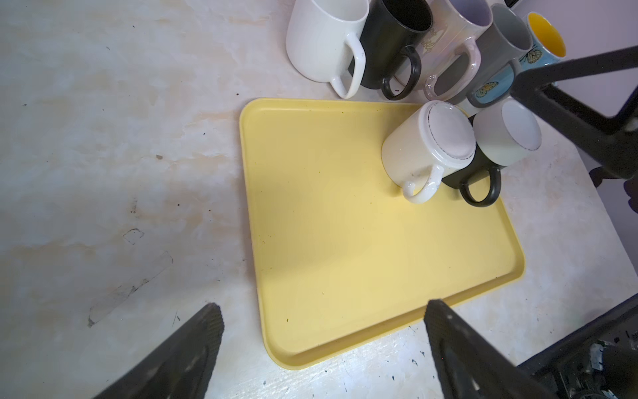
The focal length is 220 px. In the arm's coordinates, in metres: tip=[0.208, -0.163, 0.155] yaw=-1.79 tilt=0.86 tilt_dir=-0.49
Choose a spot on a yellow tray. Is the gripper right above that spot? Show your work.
Yellow tray: at (357, 254)
Going straight down, the gripper lands at: (277, 296)
Gap right in the image ≈ 0.091 m
Gap up in the image ≈ 0.040 m
Image right, in the arm's axes = (cos(yaw), sin(yaw)) = (cos(-1.79), sin(-1.79)) = (-0.217, -0.976)
Image up, in the arm's axes = (-sin(yaw), cos(yaw)) = (0.976, -0.217)
Move = gap right · image right + gap up · image up = 0.091 · (-0.217, -0.976) + 0.040 · (0.976, -0.217) = (0.019, -0.097) m
Goal = tip + move = (0.208, -0.163) + (0.019, -0.097) = (0.227, -0.260) m
Distance to move = √(0.019² + (-0.097)²) = 0.099 m
Lined up (within 0.02 m)? 0.099 ≥ 0.02, so no
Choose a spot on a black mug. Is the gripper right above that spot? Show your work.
Black mug: at (404, 13)
Going straight down, the gripper lands at: (277, 296)
Gap right in the image ≈ 0.145 m
Gap up in the image ≈ 0.338 m
Image right, in the arm's axes = (cos(yaw), sin(yaw)) = (cos(-1.79), sin(-1.79)) = (-0.217, -0.976)
Image up, in the arm's axes = (-sin(yaw), cos(yaw)) = (0.976, -0.217)
Move = gap right · image right + gap up · image up = 0.145 · (-0.217, -0.976) + 0.338 · (0.976, -0.217) = (0.298, -0.215) m
Goal = tip + move = (0.208, -0.163) + (0.298, -0.215) = (0.506, -0.378) m
Distance to move = √(0.298² + (-0.215)²) = 0.367 m
Lined up (within 0.02 m)? 0.367 ≥ 0.02, so no
